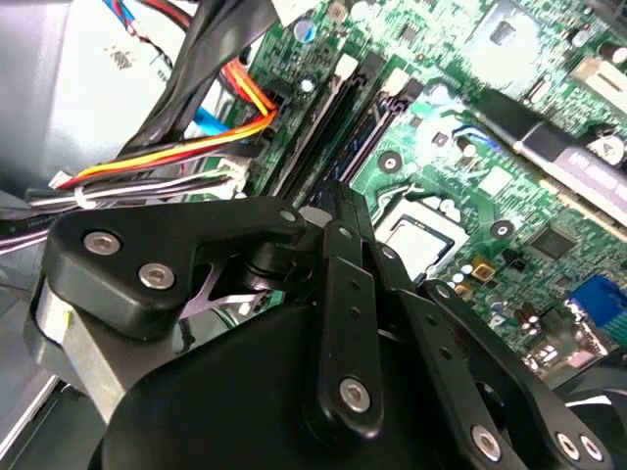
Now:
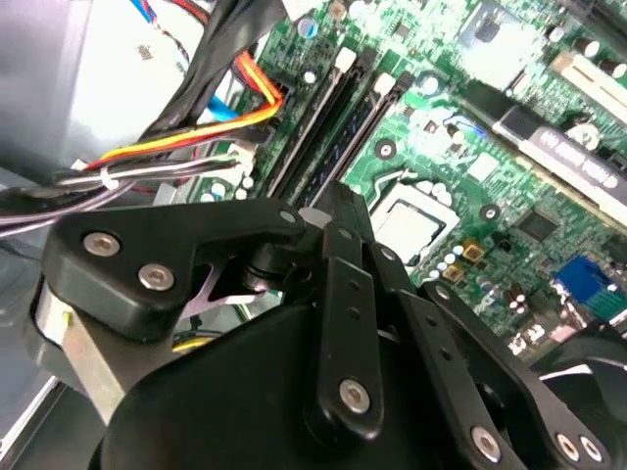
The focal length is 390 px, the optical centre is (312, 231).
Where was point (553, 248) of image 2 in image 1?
[568, 266]
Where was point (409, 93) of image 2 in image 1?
[417, 102]
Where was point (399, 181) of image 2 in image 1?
[404, 196]
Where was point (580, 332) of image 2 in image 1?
[599, 360]
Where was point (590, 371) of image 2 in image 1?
[610, 402]
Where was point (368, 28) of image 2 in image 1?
[372, 31]
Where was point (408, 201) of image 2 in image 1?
[413, 217]
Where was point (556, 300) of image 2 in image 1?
[571, 320]
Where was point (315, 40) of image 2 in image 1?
[314, 45]
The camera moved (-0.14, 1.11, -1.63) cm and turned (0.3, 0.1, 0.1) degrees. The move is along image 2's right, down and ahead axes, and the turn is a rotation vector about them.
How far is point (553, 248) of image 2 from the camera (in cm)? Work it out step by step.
Same point in image 1: (568, 266)
Lens distortion: small
Corrected for the turn = (568, 266) rotated by (-0.3, -0.1, -0.1) degrees = (567, 268)
Disparity in y = 268 - 248 = 20 px
Pixels from centre = 268 - 231 = 37 px
Depth = (focal length × move down - pixels from centre × move ahead) / disparity = (390 × 1.11 - 37 × (-1.63)) / 20 = (432.9 - (-60.31)) / 20 = 493.21 / 20 = 24.7 cm
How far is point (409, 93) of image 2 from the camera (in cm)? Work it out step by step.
Same point in image 1: (417, 102)
Lens distortion: small
Corrected for the turn = (417, 102) rotated by (-0.3, -0.1, -0.1) degrees = (416, 104)
Disparity in y = 104 - 93 = 11 px
Pixels from centre = 104 - 231 = -127 px
Depth = (focal length × move down - pixels from centre × move ahead) / disparity = (390 × 1.11 - (-127) × (-1.63)) / 11 = (432.9 - 207.01) / 11 = 225.89 / 11 = 20.5 cm
